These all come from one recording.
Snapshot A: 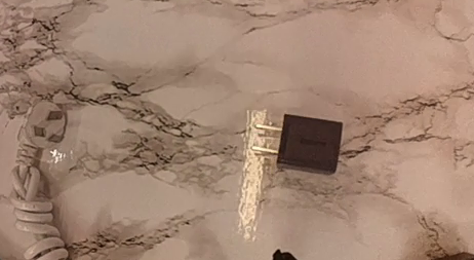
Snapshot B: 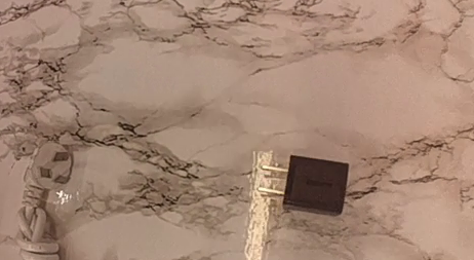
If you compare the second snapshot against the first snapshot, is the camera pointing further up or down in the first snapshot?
Down.
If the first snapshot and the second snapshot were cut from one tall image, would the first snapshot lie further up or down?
Down.
